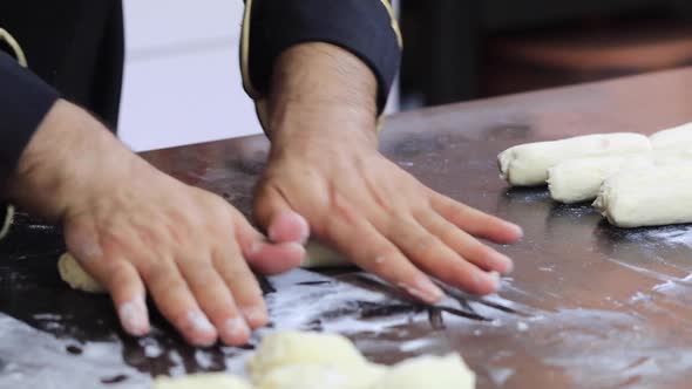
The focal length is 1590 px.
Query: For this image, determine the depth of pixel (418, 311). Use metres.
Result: 1.001 m.
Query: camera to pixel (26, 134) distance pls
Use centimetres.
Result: 102.8 cm.
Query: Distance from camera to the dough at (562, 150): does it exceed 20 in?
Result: Yes.
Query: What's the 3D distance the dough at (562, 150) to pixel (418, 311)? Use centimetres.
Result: 28.0 cm.
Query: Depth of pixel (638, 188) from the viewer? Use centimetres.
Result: 114.2 cm.
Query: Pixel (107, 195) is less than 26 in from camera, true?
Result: No.
